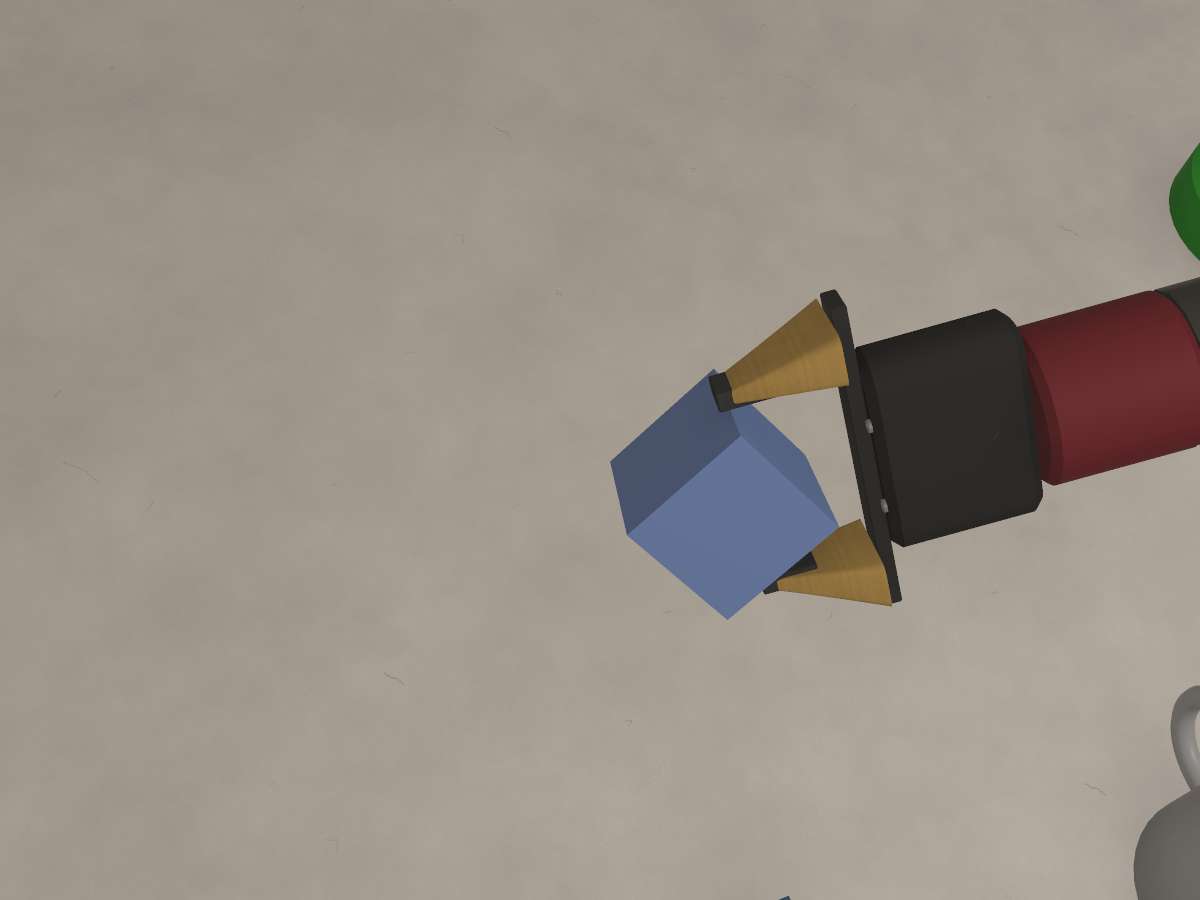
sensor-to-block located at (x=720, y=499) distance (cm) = 51.2
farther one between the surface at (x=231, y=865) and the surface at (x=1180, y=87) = surface at (x=1180, y=87)
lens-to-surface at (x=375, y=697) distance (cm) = 63.5
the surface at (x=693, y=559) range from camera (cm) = 52.3
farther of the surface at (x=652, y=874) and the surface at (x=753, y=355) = surface at (x=652, y=874)
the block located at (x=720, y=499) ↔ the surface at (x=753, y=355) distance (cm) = 5.3
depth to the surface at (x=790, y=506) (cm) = 51.6
